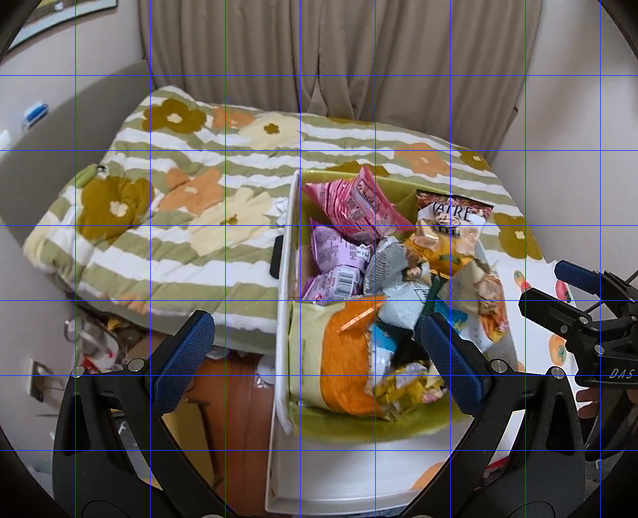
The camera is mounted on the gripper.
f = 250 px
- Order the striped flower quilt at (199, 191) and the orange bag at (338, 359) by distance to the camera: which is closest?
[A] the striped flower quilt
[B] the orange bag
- B
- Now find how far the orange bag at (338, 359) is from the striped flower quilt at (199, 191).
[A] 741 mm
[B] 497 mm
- A
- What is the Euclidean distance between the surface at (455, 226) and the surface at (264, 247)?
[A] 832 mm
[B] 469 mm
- B
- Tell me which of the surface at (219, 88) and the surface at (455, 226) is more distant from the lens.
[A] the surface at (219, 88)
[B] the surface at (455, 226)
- A
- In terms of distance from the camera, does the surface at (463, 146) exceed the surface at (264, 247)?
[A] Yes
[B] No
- A
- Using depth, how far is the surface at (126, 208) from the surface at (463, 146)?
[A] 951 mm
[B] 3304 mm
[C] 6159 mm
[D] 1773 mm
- D
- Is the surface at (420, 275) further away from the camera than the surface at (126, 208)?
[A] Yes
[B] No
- B
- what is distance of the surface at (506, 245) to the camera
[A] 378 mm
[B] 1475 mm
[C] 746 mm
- C
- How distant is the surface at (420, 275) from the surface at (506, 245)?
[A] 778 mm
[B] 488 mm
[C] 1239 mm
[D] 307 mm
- A
